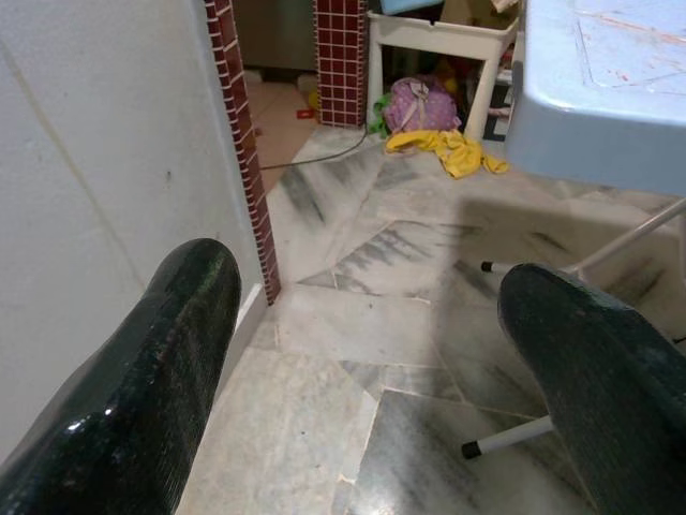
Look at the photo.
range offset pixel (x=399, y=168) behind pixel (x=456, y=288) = 360 mm
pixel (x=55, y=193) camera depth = 465 mm
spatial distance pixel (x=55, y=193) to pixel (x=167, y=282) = 481 mm
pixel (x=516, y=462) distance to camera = 805 mm
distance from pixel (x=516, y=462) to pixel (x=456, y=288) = 414 mm
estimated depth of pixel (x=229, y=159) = 779 mm
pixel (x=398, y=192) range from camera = 1353 mm
